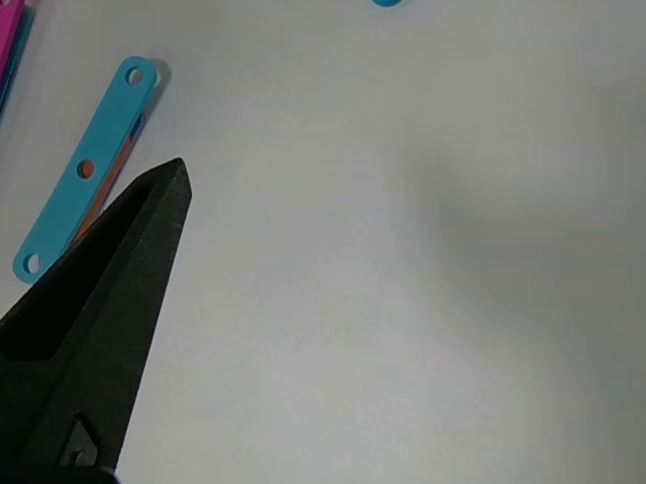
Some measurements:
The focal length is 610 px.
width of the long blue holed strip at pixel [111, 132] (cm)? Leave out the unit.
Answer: 2.3
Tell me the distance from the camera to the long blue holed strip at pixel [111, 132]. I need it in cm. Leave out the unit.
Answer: 28.7
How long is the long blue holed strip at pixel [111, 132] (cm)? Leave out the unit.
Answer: 11.7
